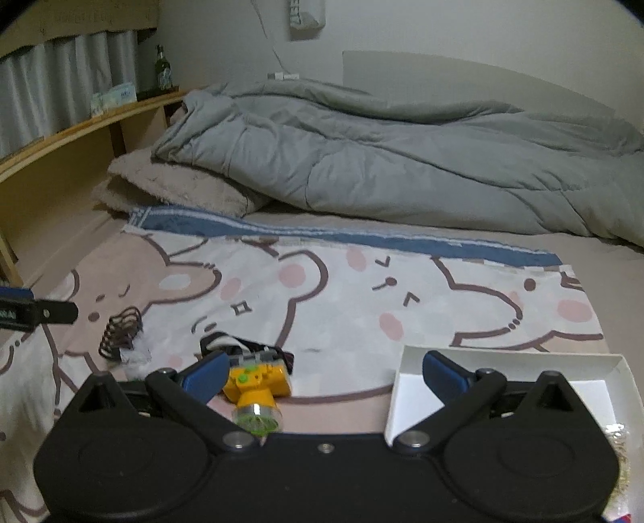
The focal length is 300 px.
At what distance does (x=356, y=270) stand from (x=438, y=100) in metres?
0.76

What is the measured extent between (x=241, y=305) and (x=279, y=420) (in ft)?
0.67

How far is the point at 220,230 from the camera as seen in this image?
1.921ft

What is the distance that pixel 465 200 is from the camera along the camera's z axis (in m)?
0.58

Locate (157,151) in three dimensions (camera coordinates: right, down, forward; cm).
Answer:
(-40.8, -30.3, 58.3)

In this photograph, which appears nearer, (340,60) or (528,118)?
(528,118)

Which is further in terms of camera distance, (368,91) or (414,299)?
(368,91)

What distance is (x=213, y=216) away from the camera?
23.96 inches

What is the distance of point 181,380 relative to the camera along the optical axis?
88 mm

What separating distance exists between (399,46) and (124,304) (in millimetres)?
1145

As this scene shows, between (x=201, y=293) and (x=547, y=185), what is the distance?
0.76m

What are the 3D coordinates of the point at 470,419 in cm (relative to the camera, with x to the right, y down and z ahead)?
(3.4, 3.4, 6.1)

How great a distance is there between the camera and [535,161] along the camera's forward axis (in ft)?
1.82

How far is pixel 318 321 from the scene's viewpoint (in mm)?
396

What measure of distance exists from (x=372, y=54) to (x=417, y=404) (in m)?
1.11

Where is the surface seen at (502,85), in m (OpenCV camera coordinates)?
(0.632, -0.706, 0.791)

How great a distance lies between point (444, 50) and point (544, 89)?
412mm

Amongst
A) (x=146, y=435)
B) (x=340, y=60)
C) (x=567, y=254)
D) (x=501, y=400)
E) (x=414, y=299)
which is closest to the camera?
(x=146, y=435)

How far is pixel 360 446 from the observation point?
53 mm

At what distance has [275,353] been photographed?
312 mm

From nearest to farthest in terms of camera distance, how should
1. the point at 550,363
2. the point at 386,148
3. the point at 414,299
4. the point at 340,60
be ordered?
the point at 550,363
the point at 414,299
the point at 386,148
the point at 340,60

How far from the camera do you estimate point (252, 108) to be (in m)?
0.72

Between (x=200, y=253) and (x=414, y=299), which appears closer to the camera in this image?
(x=414, y=299)
